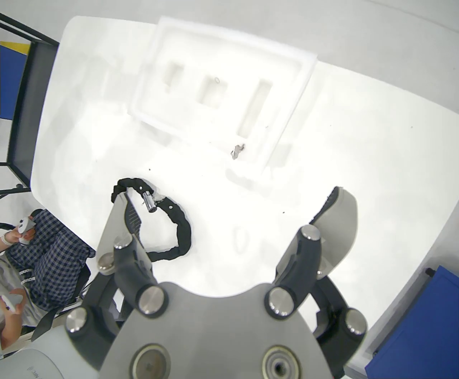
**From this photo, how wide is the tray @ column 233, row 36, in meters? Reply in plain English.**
The physical width of the tray @ column 233, row 36 comes out to 0.196 m.

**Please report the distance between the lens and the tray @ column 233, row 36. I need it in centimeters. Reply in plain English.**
The depth of the tray @ column 233, row 36 is 28.2 cm.

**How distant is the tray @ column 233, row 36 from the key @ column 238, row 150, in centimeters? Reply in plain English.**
The distance from the key @ column 238, row 150 to the tray @ column 233, row 36 is 19.6 cm.

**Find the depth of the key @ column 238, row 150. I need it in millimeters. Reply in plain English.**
The key @ column 238, row 150 appears at a camera distance of 296 mm.

